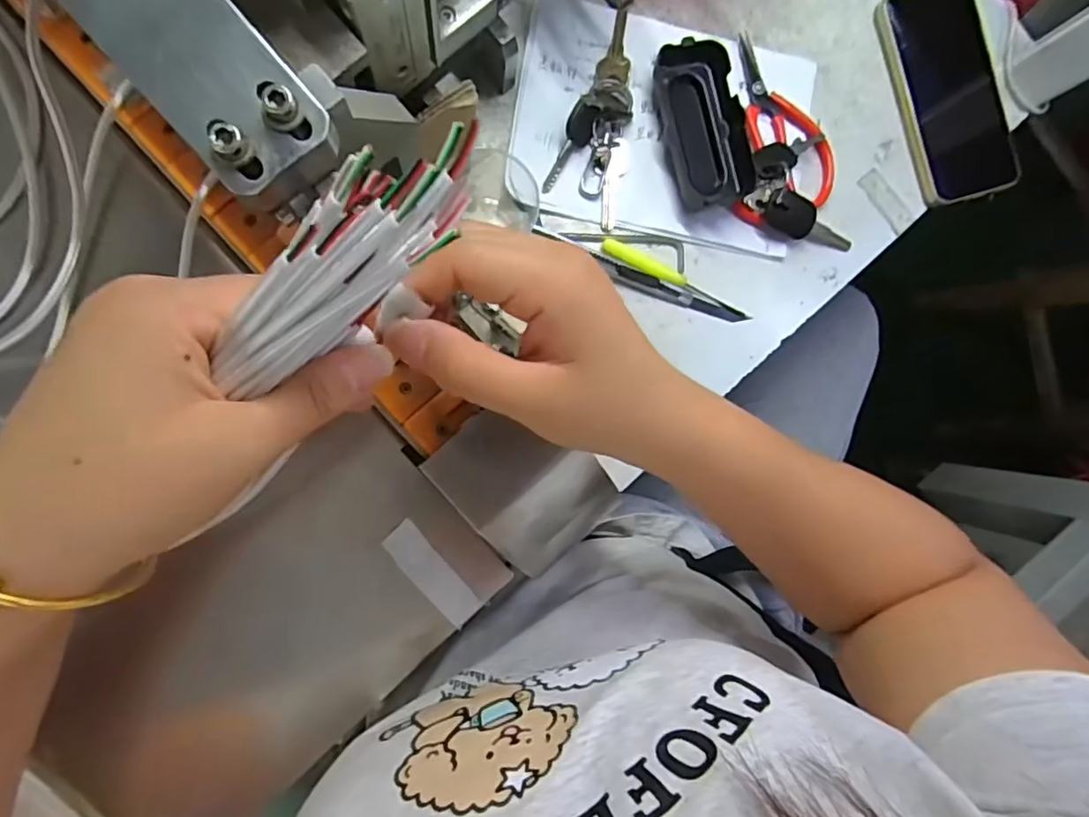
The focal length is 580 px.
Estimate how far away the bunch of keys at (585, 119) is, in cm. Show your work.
Opposite edges: (632, 0), (604, 232)
Actual size ≈ 16.1 cm
Apparent size = √((632 - 604)² + (232 - 0)²) = 234 px
Depth = focal length · actual size / apparent size = 580 · 16.1 / 234 = 39.9 cm
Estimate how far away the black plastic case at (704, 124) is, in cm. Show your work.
Opposite edges: (682, 39), (722, 205)
Actual size ≈ 12.0 cm
Apparent size = √((722 - 682)² + (205 - 39)²) = 171 px
Depth = focal length · actual size / apparent size = 580 · 12.0 / 171 = 40.7 cm
